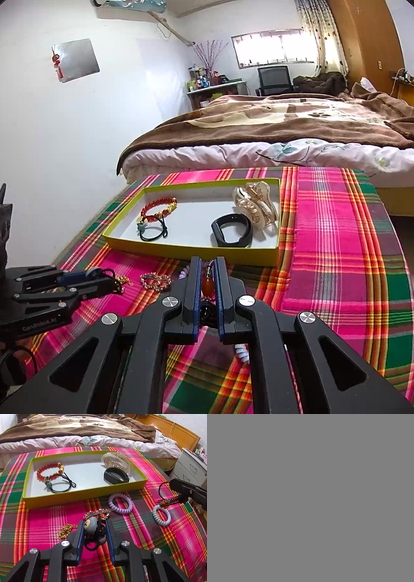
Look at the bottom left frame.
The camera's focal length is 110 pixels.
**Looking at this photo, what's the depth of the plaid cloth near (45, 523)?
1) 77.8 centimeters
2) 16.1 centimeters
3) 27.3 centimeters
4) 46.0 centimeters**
2) 16.1 centimeters

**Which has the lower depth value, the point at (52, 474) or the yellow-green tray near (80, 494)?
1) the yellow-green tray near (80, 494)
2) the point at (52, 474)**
1) the yellow-green tray near (80, 494)

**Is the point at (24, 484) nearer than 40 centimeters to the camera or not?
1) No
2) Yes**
2) Yes

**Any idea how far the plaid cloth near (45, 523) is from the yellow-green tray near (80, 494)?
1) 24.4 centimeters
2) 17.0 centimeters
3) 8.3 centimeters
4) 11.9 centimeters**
3) 8.3 centimeters

